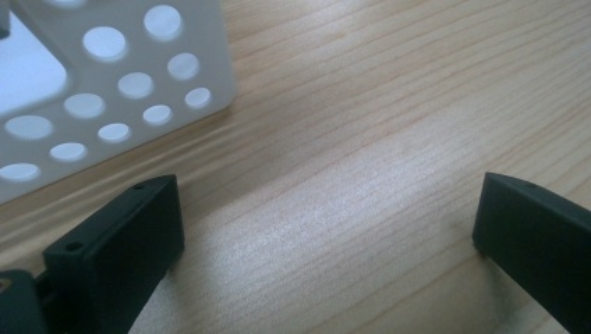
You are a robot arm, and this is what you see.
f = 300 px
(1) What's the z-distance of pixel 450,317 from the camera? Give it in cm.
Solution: around 8.8 cm
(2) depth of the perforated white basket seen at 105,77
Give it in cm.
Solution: around 7.8 cm
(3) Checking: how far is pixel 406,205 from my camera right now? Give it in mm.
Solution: around 103 mm
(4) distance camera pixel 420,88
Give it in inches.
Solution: around 4.9 in
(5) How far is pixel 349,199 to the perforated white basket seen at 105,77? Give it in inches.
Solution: around 3.2 in
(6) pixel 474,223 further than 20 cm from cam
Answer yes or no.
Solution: no
